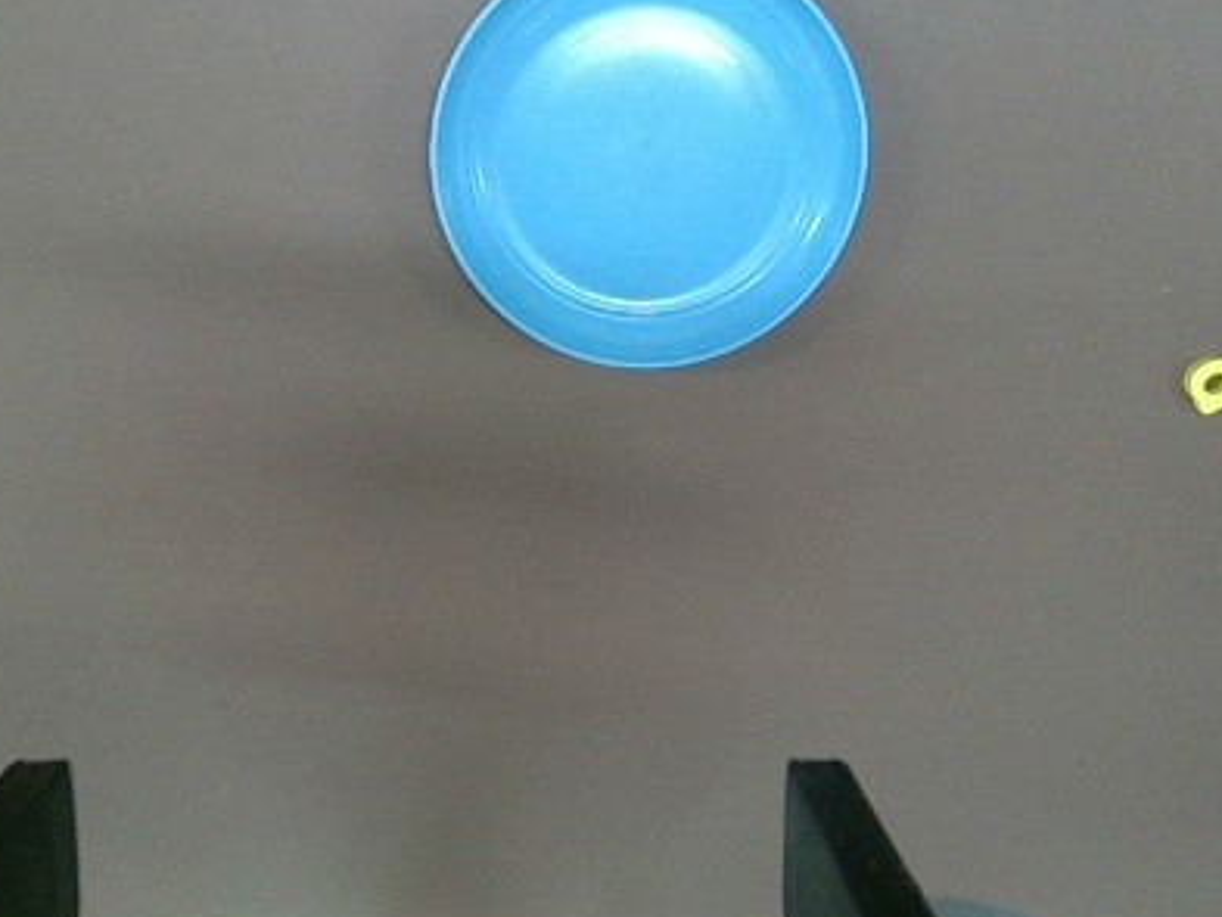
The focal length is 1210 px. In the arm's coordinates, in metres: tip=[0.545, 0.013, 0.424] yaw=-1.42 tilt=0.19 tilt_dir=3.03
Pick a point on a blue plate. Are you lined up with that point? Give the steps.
Blue plate: at (648, 122)
Where the gripper would land: (532, 218)
Offset right in the picture ≈ 0.054 m
Offset up in the picture ≈ 0.043 m
Picture right, in the arm's axes = (cos(yaw), sin(yaw)) = (cos(-1.42), sin(-1.42)) = (0.150, -0.989)
Picture up, in the arm's axes = (-sin(yaw), cos(yaw)) = (0.989, 0.150)
Move = offset right × picture right + offset up × picture up = 0.054 × (0.150, -0.989) + 0.043 × (0.989, 0.150) = (0.051, -0.047) m
Goal = tip + move = (0.545, 0.013) + (0.051, -0.047) = (0.596, -0.034) m
Length of the move = √(0.051² + (-0.047)²) = 0.069 m
Lined up (within 0.02 m)? 0.069 ≥ 0.02, so no
